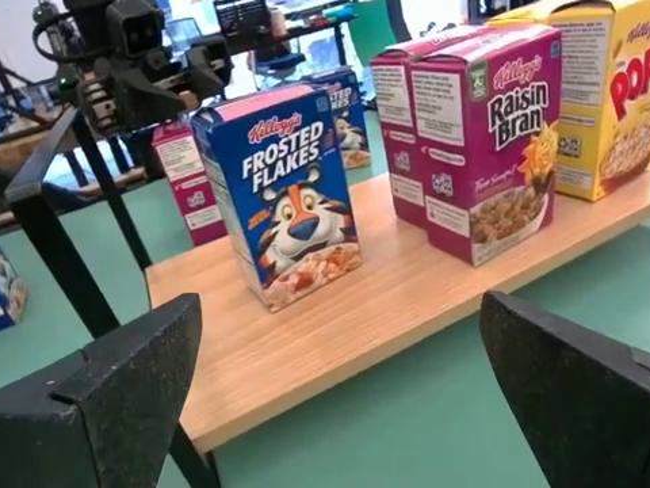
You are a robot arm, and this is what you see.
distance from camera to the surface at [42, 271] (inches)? 19.6
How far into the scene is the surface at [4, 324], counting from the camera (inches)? 16.0
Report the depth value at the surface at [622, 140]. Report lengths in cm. 28.8
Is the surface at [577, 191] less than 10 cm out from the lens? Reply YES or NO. NO
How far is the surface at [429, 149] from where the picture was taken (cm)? 25.6
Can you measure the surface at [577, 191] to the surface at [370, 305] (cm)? 17.2
